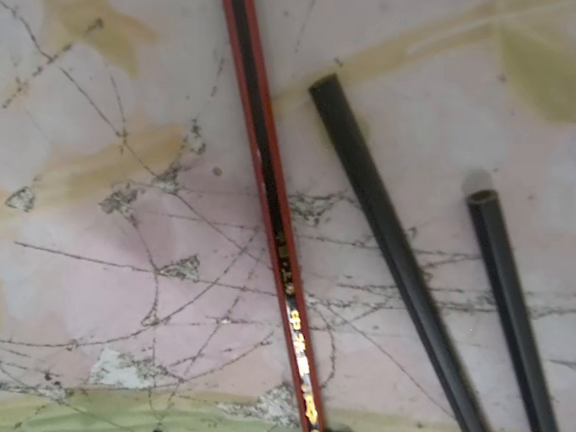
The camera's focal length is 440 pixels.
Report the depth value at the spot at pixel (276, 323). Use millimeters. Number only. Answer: 132
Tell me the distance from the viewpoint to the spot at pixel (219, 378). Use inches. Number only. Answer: 5.4
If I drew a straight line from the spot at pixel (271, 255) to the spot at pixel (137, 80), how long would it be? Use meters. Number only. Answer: 0.055
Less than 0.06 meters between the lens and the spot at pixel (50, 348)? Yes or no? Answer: No.
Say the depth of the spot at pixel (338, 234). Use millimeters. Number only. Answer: 124
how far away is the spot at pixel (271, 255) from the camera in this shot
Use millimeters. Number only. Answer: 120
